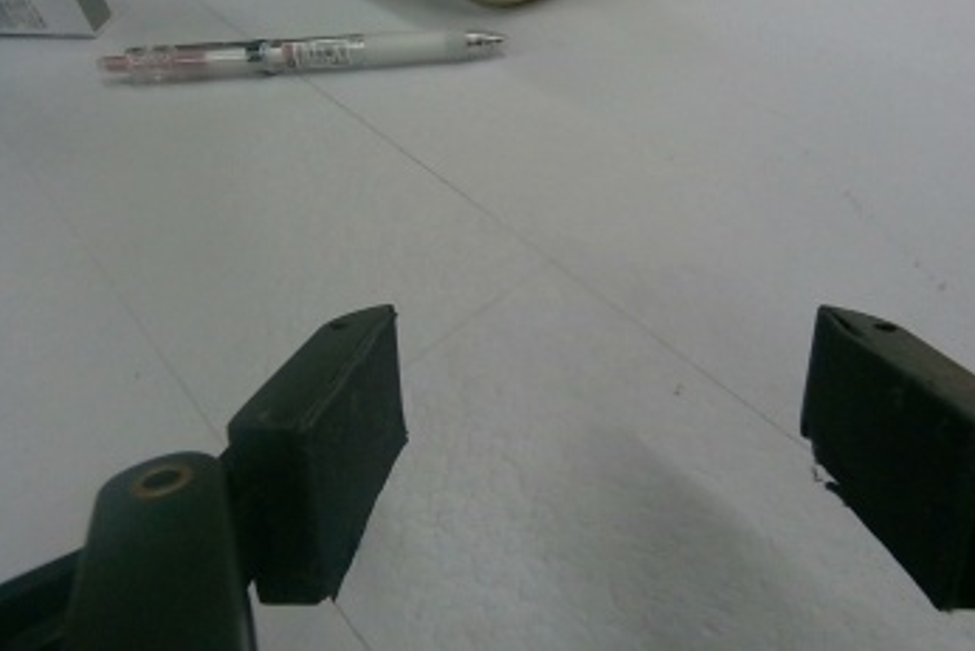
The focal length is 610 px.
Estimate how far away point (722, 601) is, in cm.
11.8
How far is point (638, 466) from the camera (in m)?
0.135
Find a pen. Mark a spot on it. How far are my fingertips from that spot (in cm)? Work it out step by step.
Where the fingertips would meet: pixel (596, 347), depth ≈ 11.2 cm
Pen: pixel (297, 52), depth ≈ 22.9 cm
Ahead = object depth − fingertip depth = 22.9 − 11.2 = 11.7 cm
Right of the fingertips ≈ -10.3 cm
Down from the fingertips ≈ -10.4 cm
Straight-line distance = √(ahead² + right² + down²) = √(11.7² + (-10.3)² + (-10.4)²) = 18.7 cm
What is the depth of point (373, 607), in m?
0.116
